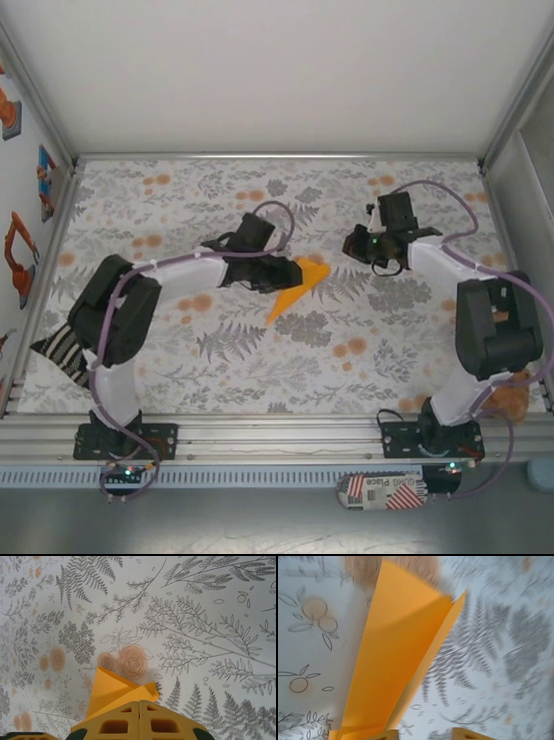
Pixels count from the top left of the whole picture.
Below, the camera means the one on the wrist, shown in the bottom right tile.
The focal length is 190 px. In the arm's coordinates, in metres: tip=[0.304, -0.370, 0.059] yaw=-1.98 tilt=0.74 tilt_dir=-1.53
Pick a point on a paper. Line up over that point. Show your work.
Paper: pixel (395, 650)
Spot straight below the gripper: (382, 711)
Gap right in the image ~ 0.012 m
Gap up in the image ~ 0.042 m
Image right, in the arm's axes = (cos(yaw), sin(yaw)) = (cos(-1.98), sin(-1.98)) = (-0.398, -0.917)
Image up, in the arm's axes = (-sin(yaw), cos(yaw)) = (0.917, -0.398)
Move = gap right * image right + gap up * image up = 0.012 * (-0.398, -0.917) + 0.042 * (0.917, -0.398) = (0.034, -0.028) m
New position = tip + move = (0.304, -0.370) + (0.034, -0.028) = (0.338, -0.398) m
Distance to move = sqrt(0.034**2 + (-0.028)**2) = 0.044 m
Already lined up (within 0.02 m)? 0.044 >= 0.02, so no
